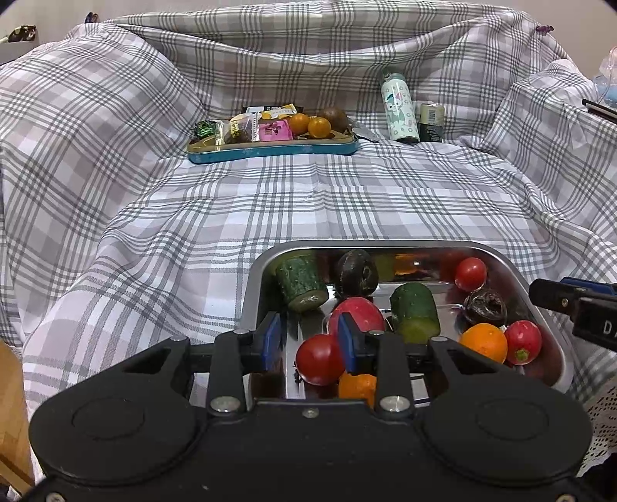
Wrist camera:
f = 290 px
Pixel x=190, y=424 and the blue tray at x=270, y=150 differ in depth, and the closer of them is pixel x=190, y=424.
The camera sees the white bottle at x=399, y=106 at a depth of 535 mm.
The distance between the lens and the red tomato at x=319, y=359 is 167 mm.
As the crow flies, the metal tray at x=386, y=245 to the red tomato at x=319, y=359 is 133 mm.
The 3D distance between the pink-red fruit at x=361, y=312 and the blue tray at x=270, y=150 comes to 349 mm.
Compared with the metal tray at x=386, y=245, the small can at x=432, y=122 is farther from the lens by 286 mm.
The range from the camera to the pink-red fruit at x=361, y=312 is 191 mm.
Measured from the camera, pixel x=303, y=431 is 52 mm away.
